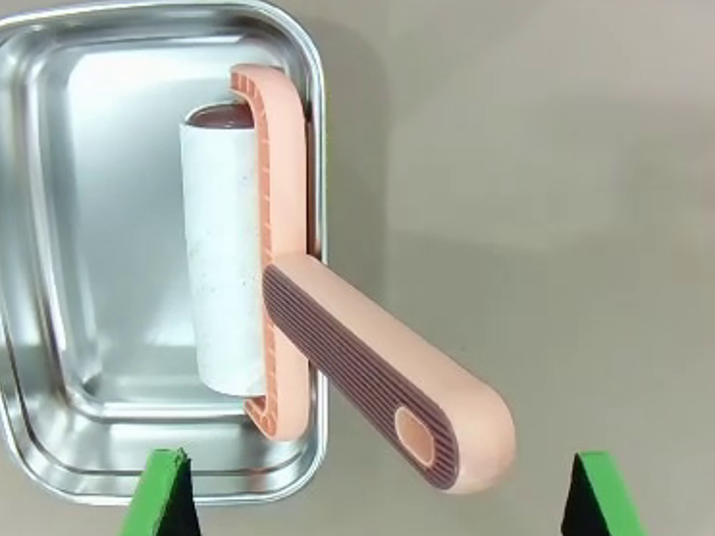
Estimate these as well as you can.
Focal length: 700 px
The direct distance between the steel pan located at 6,249 and point 681,448 works out to 0.339 metres.
Checking point 544,145 against point 297,132, the one with less depth is point 297,132.
Comparing the lint roller located at 282,297 and the steel pan located at 6,249, the smaller distance from the camera belongs to the lint roller.
The scene depth at point 110,216 is 0.276 metres.
